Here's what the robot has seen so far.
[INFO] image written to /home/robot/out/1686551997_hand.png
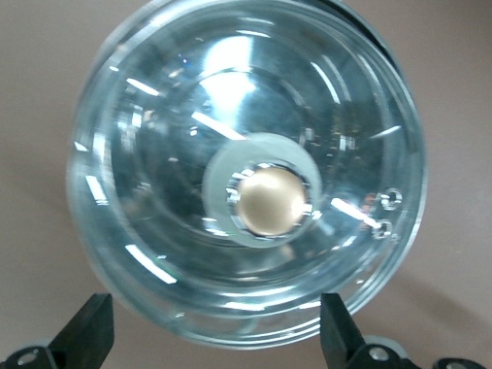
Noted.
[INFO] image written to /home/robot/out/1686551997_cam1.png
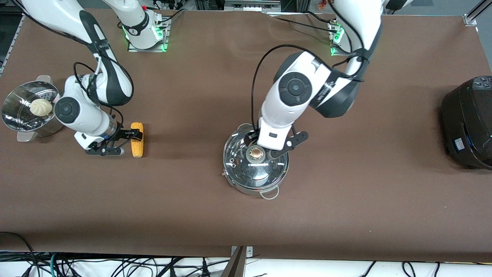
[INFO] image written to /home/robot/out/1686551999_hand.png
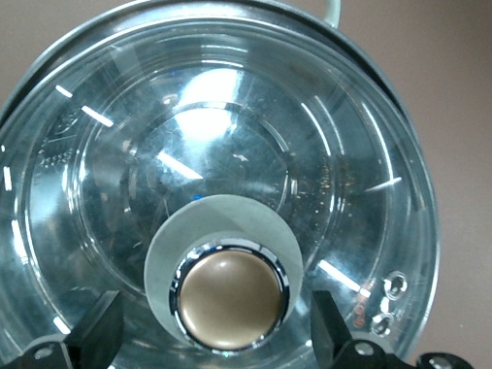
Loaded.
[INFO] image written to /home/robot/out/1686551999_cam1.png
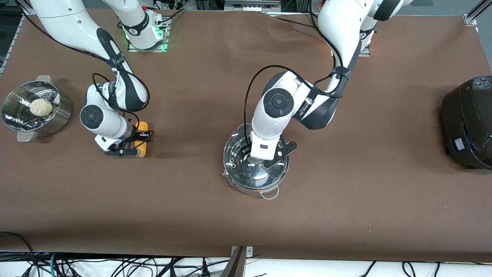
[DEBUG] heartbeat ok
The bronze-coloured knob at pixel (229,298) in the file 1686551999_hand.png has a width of 39 millimeters.
